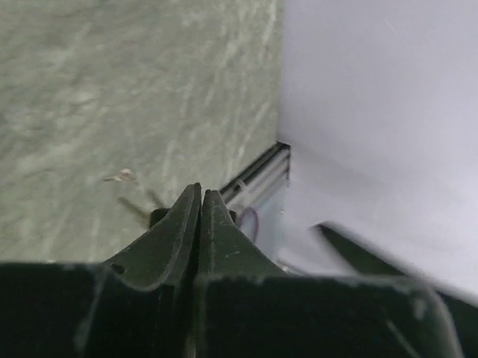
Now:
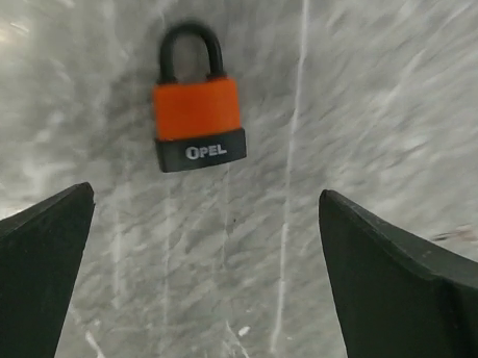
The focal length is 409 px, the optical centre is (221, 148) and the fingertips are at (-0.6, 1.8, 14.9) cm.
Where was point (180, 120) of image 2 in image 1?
out of view
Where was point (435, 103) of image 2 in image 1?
[102, 66]
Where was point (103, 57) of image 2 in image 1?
out of view
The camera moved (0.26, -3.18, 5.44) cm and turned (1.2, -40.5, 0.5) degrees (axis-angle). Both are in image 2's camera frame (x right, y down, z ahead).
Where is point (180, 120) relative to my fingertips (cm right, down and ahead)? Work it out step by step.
Match in image 1: out of view, so can't triangulate
Depth: about 20.1 cm
Right of the camera = (x - centre x) * depth / focal length = (180 - 221) * 20.1 / 409 = -2.0 cm
Down from the camera = (y - centre y) * depth / focal length = (120 - 148) * 20.1 / 409 = -1.4 cm
From the fingertips = (right, down, depth) - fingertips = (-2.0, -1.4, 20.1) - (-0.6, 1.8, 14.9) = (-1.4, -3.2, 5.2) cm
Between the fingers? no
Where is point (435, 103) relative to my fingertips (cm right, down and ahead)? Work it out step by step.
Match in image 1: (102, 66)
Lens distortion: small
With the camera's turn undone = (102, 66) rotated by (-1.2, 40.5, -0.5) degrees = (405, 71)
Shift in y = 71 - 103 = -32 px
Pixels from centre = 71 - 148 = -77 px
Depth = (focal length * move down - pixels from centre * move ahead) / shift = (409 * (-3.18) - (-77) * 5.44) / (-32) = (-1300.62 - (-418.88)) / (-32) = -881.74 / (-32) = 27.6 cm
Right of the camera = (x - centre x) * depth / focal length = (435 - 221) * 27.6 / 409 = 14.4 cm
Down from the camera = (y - centre y) * depth / focal length = (103 - 148) * 27.6 / 409 = -3.0 cm
From the fingertips = (right, down, depth) - fingertips = (14.4, -3.0, 27.6) - (-0.6, 1.8, 14.9) = (15.0, -4.8, 12.7) cm
Between the fingers? no
